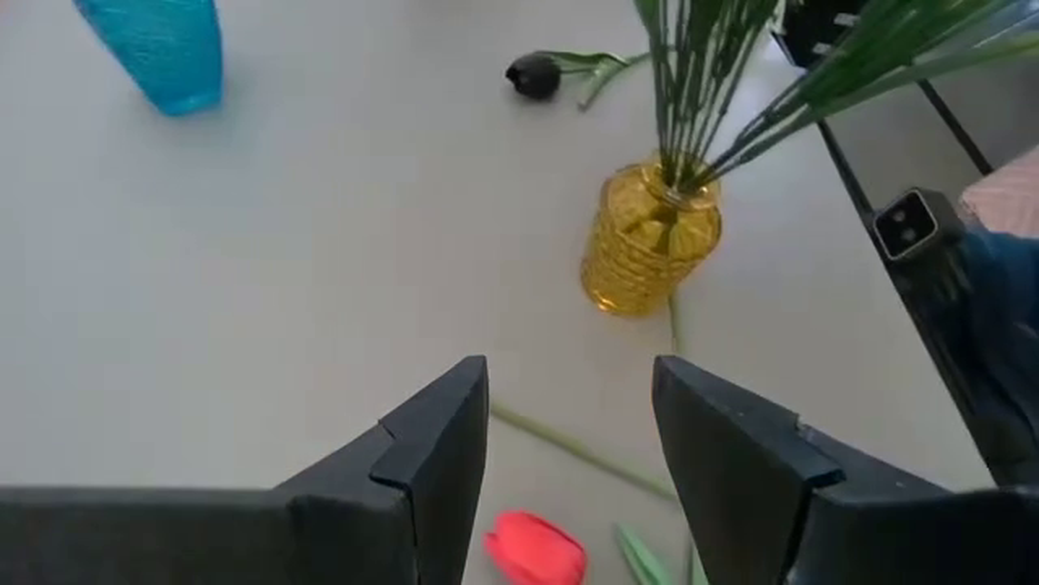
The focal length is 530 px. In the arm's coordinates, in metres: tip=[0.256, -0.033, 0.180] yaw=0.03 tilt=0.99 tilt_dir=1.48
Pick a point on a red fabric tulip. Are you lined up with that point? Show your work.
Red fabric tulip: pixel (539, 558)
Where the gripper would land if lowered straight down: (481, 547)
Error right in the picture: about 0.025 m
Error up in the picture: about -0.006 m
Picture right, in the arm's axes = (cos(yaw), sin(yaw)) = (cos(0.03), sin(0.03)) = (1.000, 0.030)
Picture up, in the arm's axes = (-sin(yaw), cos(yaw)) = (-0.030, 1.000)
Move = error right * picture right + error up * picture up = 0.025 * (1.000, 0.030) + (-0.006) * (-0.030, 1.000) = (0.025, -0.005) m
Goal = tip + move = (0.256, -0.033) + (0.025, -0.005) = (0.281, -0.038) m
Distance to move = sqrt(0.025^2 + (-0.005)^2) = 0.025 m
Lined up (within 0.02 m)? 0.025 >= 0.02, so no
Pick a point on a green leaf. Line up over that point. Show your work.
Green leaf: pixel (643, 561)
Where the gripper would land if lowered straight down: (481, 547)
Error right in the picture: about 0.082 m
Error up in the picture: about -0.001 m
Picture right, in the arm's axes = (cos(yaw), sin(yaw)) = (cos(0.03), sin(0.03)) = (1.000, 0.030)
Picture up, in the arm's axes = (-sin(yaw), cos(yaw)) = (-0.030, 1.000)
Move = error right * picture right + error up * picture up = 0.082 * (1.000, 0.030) + (-0.001) * (-0.030, 1.000) = (0.082, 0.001) m
Goal = tip + move = (0.256, -0.033) + (0.082, 0.001) = (0.338, -0.032) m
Distance to move = sqrt(0.082^2 + 0.001^2) = 0.082 m
Lined up before the move (within 0.02 m)? 0.082 >= 0.02, so no
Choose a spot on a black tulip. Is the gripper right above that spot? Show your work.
Black tulip: pixel (536, 73)
Where the gripper would land if lowered straight down: (481, 547)
Error right in the picture: about 0.027 m
Error up in the picture: about 0.362 m
Picture right, in the arm's axes = (cos(yaw), sin(yaw)) = (cos(0.03), sin(0.03)) = (1.000, 0.030)
Picture up, in the arm's axes = (-sin(yaw), cos(yaw)) = (-0.030, 1.000)
Move = error right * picture right + error up * picture up = 0.027 * (1.000, 0.030) + 0.362 * (-0.030, 1.000) = (0.016, 0.363) m
Goal = tip + move = (0.256, -0.033) + (0.016, 0.363) = (0.272, 0.330) m
Distance to move = sqrt(0.016^2 + 0.363^2) = 0.363 m
Lined up (within 0.02 m)? 0.363 >= 0.02, so no
